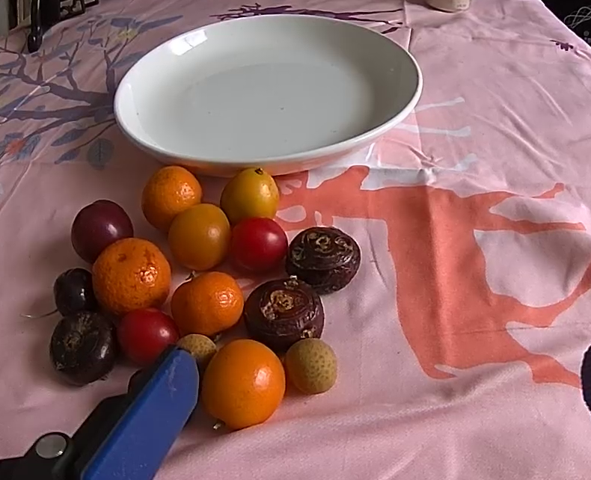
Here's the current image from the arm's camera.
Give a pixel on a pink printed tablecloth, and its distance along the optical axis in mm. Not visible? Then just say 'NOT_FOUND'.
(547,146), 326 mm
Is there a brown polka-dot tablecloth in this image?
no
